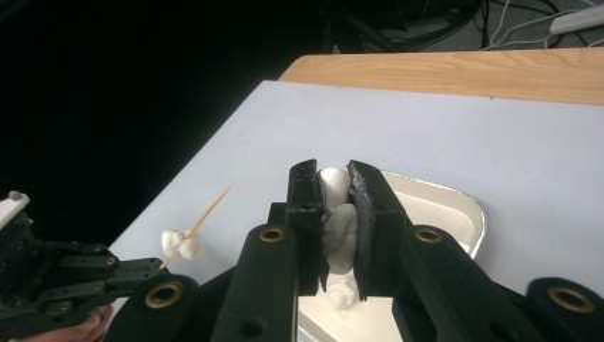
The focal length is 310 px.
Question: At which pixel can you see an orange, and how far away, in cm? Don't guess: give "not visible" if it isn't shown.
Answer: not visible

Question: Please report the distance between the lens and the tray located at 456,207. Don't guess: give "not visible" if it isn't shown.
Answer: 24.4 centimeters

